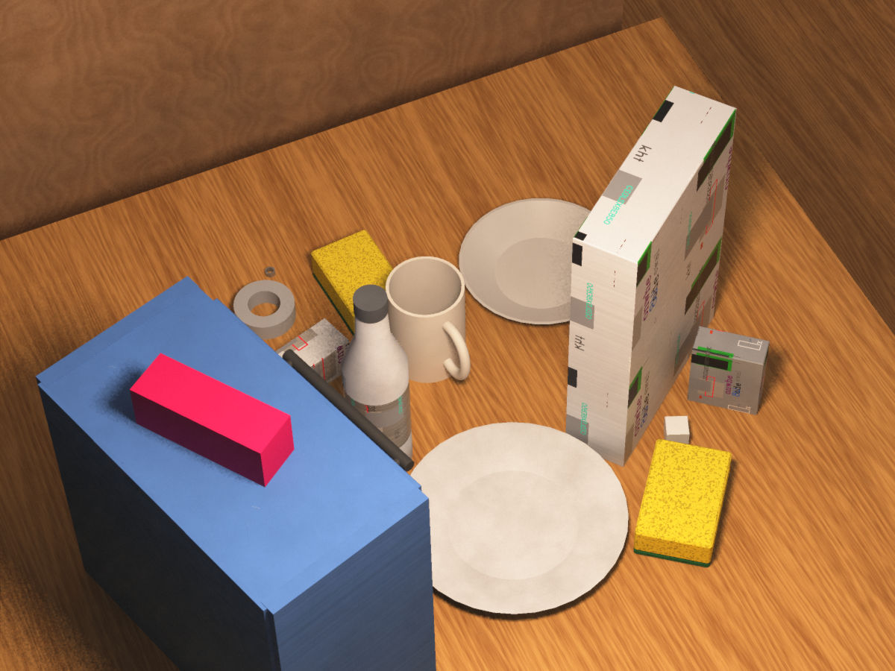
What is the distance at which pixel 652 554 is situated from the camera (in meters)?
2.161

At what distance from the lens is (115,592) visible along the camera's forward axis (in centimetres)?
212.4

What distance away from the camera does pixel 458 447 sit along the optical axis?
2225 mm

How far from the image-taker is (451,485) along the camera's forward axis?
2.209 metres

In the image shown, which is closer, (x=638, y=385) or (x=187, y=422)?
(x=187, y=422)

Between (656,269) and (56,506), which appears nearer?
(656,269)

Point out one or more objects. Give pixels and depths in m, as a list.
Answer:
- box (647, 273): 2.034 m
- bottle (377, 369): 2.104 m

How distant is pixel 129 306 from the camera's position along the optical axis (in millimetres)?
2357

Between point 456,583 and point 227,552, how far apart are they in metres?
0.347

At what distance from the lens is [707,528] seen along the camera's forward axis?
7.027ft

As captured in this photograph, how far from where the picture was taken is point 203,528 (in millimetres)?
1857

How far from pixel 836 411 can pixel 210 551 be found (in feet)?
2.294

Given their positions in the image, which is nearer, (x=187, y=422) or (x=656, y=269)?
(x=187, y=422)

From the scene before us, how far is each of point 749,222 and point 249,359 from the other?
0.663 metres

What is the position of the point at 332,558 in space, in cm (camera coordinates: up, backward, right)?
(-17.2, -183.8, -8.9)

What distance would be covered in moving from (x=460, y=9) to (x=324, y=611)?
0.952 m

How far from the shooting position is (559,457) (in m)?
2.221

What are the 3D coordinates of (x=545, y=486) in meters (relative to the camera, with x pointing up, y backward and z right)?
(-0.140, -2.211, 0.091)
